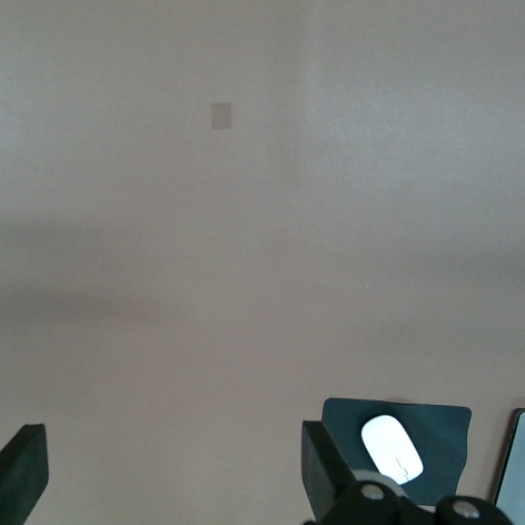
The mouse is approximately 57 mm in width.
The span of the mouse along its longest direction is 98 mm.
